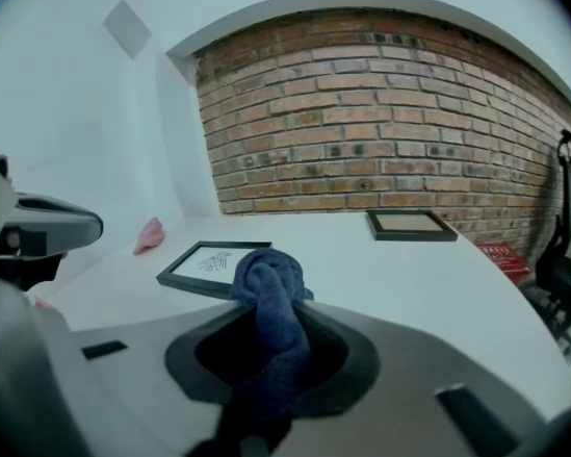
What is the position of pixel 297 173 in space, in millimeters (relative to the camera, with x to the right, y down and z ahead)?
(47, -200, 551)

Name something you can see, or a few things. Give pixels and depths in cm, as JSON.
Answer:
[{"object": "cloth", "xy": [269, 279], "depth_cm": 10.2}]

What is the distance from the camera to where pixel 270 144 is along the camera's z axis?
0.525 m

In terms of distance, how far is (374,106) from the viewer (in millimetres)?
401

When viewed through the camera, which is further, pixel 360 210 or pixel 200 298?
pixel 360 210

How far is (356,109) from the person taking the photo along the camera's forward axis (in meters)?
0.420

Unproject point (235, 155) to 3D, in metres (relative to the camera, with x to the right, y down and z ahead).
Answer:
(-0.196, -0.290, 0.568)

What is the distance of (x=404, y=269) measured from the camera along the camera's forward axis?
17.4 centimetres

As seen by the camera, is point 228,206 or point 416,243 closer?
point 416,243

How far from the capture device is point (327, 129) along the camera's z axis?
1.537ft

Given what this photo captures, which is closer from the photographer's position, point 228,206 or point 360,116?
point 360,116

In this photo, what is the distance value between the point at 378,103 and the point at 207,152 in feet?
2.221

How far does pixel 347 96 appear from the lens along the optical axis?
1.332 ft

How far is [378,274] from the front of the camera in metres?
0.176

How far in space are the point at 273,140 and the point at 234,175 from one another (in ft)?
0.698

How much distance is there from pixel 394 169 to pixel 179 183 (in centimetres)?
76.4

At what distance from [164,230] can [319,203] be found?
0.536 metres

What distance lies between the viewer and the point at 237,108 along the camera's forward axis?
48.7cm
